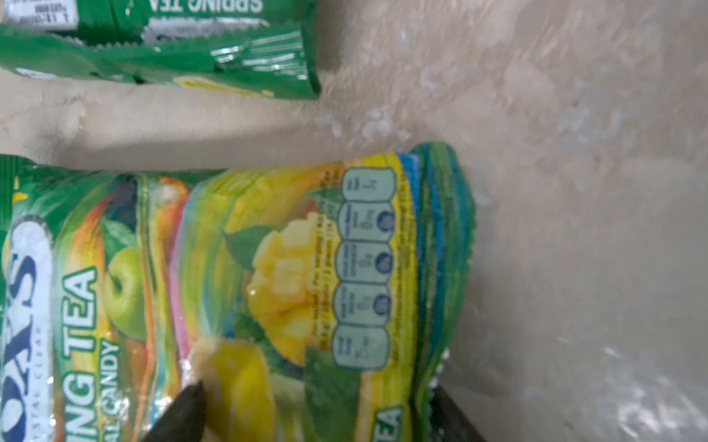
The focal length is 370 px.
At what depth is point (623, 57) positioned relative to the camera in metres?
0.09

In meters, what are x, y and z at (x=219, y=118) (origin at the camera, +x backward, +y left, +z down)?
(-0.116, 0.045, -0.032)

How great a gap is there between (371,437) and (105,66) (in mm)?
116

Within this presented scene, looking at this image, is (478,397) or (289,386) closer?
(289,386)

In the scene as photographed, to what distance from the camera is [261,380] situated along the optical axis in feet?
0.25

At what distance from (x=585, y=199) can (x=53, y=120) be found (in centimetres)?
18.5

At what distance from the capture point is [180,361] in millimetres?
81

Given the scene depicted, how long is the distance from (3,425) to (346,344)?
0.10 m

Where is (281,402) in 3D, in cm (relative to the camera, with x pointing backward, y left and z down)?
(-7.6, 1.6, 3.5)

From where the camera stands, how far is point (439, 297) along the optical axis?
79 mm

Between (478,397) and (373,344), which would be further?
(478,397)

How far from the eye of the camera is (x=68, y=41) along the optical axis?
0.10 m

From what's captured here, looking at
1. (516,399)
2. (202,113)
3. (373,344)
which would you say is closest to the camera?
(373,344)

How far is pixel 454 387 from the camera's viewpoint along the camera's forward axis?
100 millimetres

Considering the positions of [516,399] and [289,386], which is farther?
[516,399]

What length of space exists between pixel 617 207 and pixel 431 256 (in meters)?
0.04

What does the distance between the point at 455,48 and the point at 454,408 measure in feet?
0.26

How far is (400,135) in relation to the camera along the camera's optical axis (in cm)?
10.0

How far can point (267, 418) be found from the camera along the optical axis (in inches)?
3.01

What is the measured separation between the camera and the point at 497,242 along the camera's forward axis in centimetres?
9.6

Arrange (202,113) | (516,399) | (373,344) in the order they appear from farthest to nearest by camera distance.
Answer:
(202,113) > (516,399) > (373,344)

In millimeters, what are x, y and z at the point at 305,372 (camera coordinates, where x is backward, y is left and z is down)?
(-76, 10, 29)

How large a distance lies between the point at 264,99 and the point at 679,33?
10.0cm
